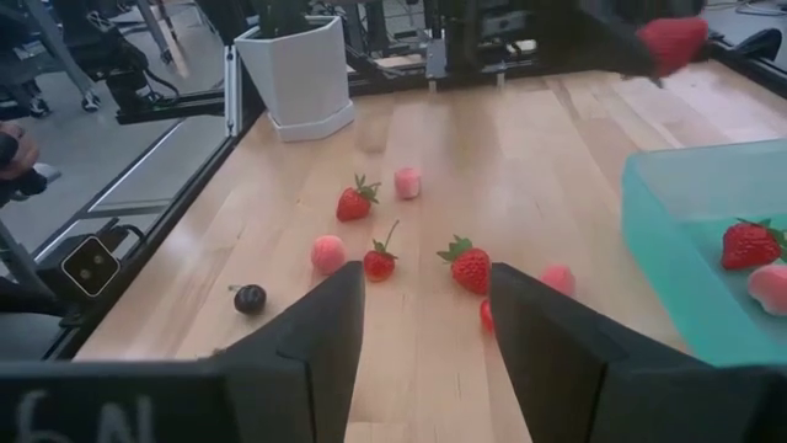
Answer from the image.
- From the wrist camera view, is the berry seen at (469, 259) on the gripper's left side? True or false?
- False
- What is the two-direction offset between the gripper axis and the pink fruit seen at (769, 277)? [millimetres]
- 237 millimetres right, then 70 millimetres down
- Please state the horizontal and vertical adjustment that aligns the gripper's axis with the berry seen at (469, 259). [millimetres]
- 48 millimetres right, then 80 millimetres down
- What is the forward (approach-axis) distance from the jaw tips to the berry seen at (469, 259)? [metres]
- Around 0.183 metres
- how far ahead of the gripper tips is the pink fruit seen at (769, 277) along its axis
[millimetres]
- Around 134 millimetres
